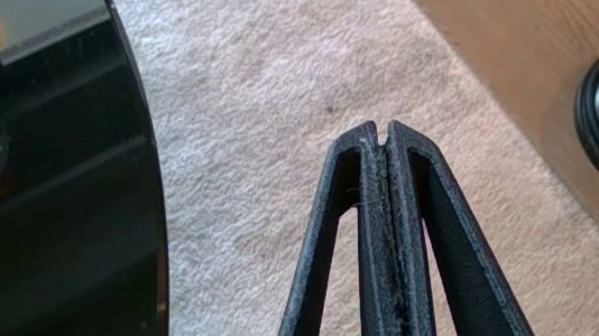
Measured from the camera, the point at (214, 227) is 820 mm away.
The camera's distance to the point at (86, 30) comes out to 401 mm.
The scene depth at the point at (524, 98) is 915 mm.
